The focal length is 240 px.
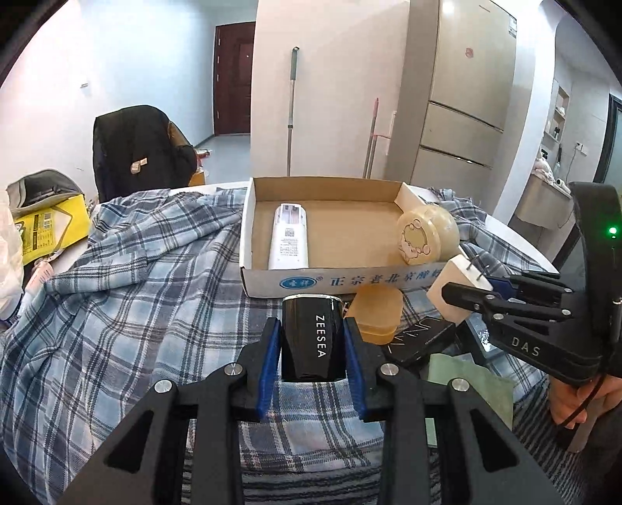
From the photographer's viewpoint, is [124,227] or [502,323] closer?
[502,323]

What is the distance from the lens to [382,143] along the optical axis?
4.756ft

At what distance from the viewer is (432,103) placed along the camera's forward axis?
2.786 ft

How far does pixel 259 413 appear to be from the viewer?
0.204ft

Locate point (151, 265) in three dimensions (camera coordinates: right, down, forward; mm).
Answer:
(-186, 3, 235)

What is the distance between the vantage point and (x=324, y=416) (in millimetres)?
141

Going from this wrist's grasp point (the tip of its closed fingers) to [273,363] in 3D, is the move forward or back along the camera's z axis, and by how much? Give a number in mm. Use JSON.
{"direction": "back", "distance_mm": 41}

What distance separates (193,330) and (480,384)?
9.25 inches

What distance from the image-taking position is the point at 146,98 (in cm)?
153.9

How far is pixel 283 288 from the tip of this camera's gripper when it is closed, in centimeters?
8.2

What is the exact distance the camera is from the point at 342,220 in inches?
12.69

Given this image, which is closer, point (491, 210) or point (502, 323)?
point (502, 323)

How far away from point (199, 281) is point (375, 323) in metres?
0.163

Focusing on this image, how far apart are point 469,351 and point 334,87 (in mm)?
1555

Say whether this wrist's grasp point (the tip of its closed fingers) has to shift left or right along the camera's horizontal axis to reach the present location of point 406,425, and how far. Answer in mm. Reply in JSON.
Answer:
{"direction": "right", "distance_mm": 26}

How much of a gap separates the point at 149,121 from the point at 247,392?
55.50 inches

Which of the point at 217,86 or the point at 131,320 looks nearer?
the point at 131,320

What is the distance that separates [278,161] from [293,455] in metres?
1.634

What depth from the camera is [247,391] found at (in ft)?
0.223

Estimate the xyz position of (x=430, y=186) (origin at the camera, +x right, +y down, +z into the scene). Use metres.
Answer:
(0.657, -0.418, 1.152)

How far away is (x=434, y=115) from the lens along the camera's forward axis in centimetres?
89.0

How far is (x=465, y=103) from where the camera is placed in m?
0.812

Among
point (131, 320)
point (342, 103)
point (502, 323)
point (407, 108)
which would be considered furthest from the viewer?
point (342, 103)

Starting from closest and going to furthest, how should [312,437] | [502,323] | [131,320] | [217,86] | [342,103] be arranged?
[502,323] < [312,437] < [131,320] < [342,103] < [217,86]

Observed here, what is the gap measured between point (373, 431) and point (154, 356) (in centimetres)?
18.0

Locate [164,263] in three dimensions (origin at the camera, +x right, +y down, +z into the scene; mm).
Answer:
(-169, 2, 238)

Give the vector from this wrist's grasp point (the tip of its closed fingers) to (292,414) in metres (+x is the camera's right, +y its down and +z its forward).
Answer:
(-0.013, 0.070, 0.009)
